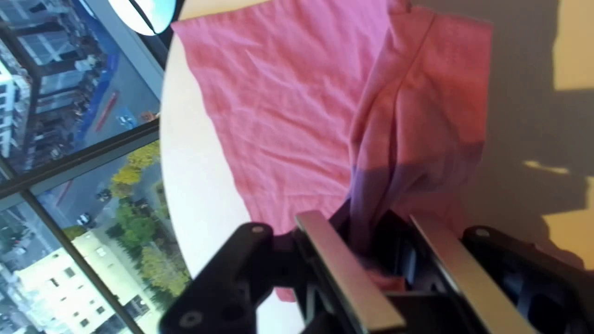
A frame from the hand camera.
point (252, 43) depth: 24.6 centimeters
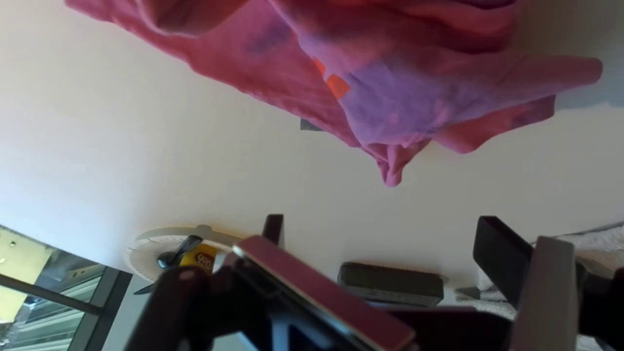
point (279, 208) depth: 37.2 centimeters
